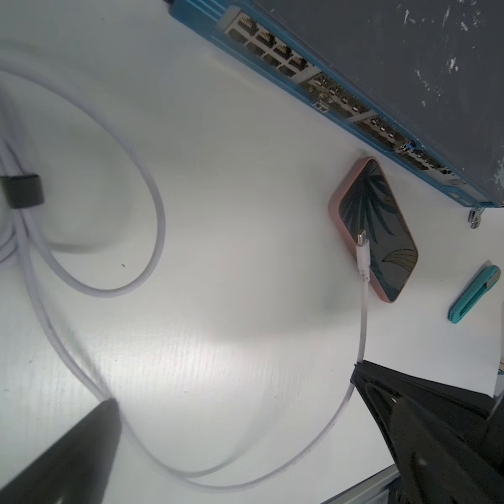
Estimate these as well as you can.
In this picture, the phone at 363,207 is left of the gripper or right?
=> right
Give the along-axis distance from the fingertip plane to the phone at 363,207.
=> about 0.199 m
